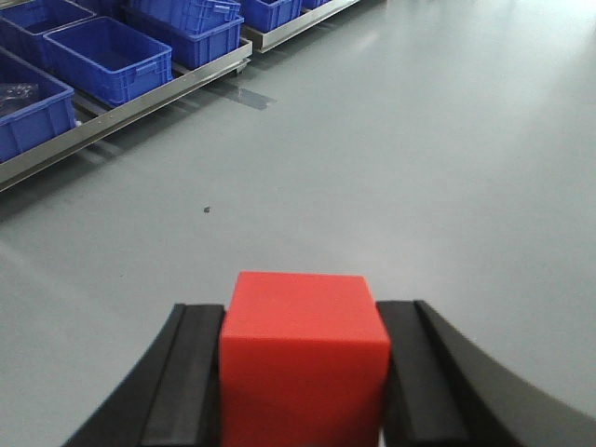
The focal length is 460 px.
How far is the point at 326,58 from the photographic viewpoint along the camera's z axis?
272.0 centimetres

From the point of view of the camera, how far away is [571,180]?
1800mm

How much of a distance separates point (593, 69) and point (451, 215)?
5.020 feet

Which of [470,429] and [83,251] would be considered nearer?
[470,429]

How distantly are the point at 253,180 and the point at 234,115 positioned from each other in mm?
529

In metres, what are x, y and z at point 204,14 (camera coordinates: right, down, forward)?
(-0.373, -0.779, 1.867)

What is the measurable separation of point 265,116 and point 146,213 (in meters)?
0.81

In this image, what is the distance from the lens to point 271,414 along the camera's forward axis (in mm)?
103

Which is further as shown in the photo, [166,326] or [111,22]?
[111,22]

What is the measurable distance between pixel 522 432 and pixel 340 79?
8.376ft

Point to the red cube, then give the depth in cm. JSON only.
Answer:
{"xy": [303, 373], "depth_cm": 9.9}

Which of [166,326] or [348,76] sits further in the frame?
[348,76]

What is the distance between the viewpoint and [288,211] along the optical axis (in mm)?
1709

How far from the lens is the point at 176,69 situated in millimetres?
1978

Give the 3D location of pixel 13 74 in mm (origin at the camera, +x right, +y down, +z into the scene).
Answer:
(-989, -467, 1620)

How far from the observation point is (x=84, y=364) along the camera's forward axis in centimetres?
121.4

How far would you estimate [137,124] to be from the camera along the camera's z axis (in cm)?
211.8

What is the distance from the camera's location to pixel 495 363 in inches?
3.70
